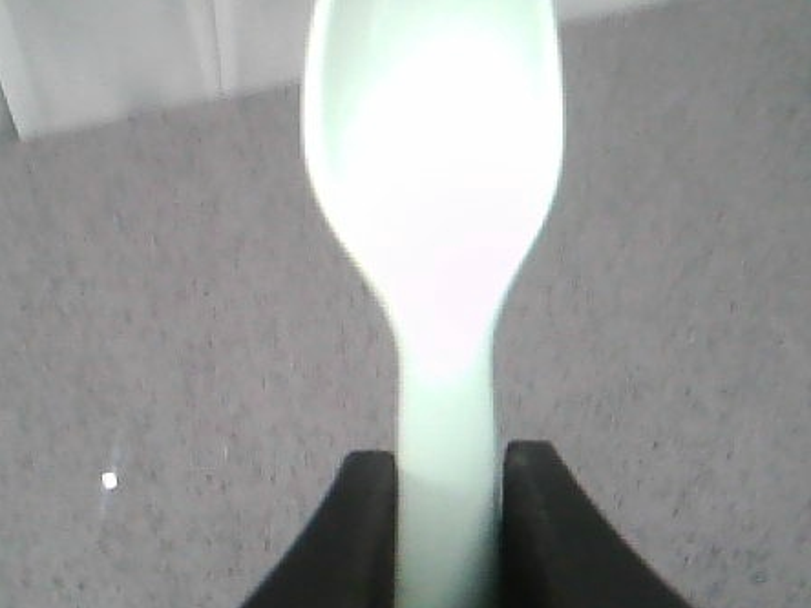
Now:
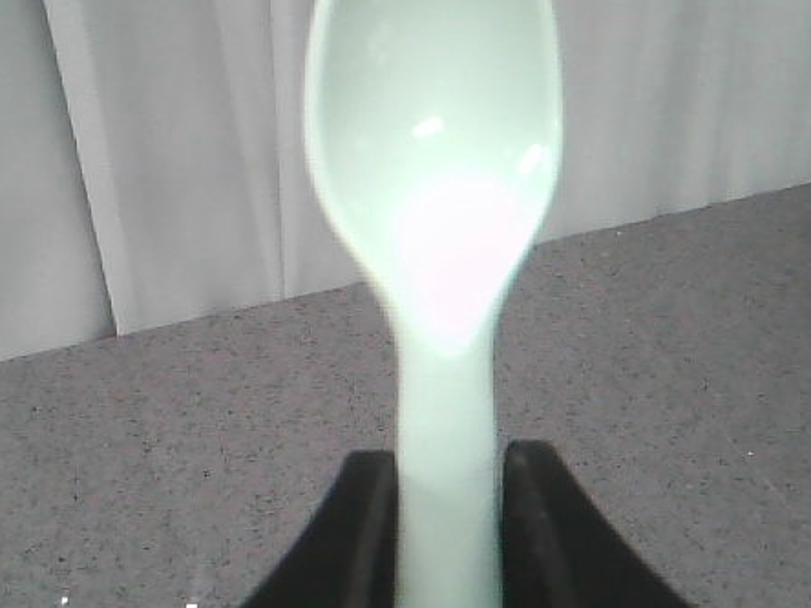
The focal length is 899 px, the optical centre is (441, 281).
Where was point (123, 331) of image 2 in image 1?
[25, 133]
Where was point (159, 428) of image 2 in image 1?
[70, 258]
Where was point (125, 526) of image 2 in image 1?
[30, 380]
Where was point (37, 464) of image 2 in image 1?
out of view
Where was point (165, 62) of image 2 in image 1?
out of view
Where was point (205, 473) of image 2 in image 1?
[127, 315]
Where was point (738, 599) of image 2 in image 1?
[743, 472]
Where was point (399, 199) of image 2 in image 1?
moved
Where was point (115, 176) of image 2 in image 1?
out of view
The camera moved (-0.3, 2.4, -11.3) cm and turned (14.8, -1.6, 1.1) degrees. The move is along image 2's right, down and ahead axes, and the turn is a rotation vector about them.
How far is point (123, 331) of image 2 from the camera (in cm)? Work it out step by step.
Same point in image 1: (25, 133)
Lens distortion: small
With the camera's turn undone = (25, 133) rotated by (-14.8, 1.6, -1.1) degrees = (58, 375)
Shift in x = 58 - 123 = -65 px
Pixels from centre = 58 - 441 = -383 px
Depth = (focal length * move right - pixels from centre * move ahead) / shift = (899 * (-0.3) - (-383) * (-11.3)) / (-65) = (-269.7 - 4327.9) / (-65) = -4597.6 / (-65) = 70.7 cm
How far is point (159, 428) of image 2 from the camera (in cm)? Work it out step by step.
Same point in image 1: (70, 258)
Lens distortion: small
With the camera's turn undone = (70, 258) rotated by (-14.8, 1.6, -1.1) degrees = (91, 500)
Shift in y = 500 - 428 = 72 px
Pixels from centre = 500 - 281 = 219 px
Depth = (focal length * move down - pixels from centre * move ahead) / shift = (899 * 2.4 - 219 * (-11.3)) / 72 = (2157.6 - (-2474.7)) / 72 = 4632.3 / 72 = 64.3 cm
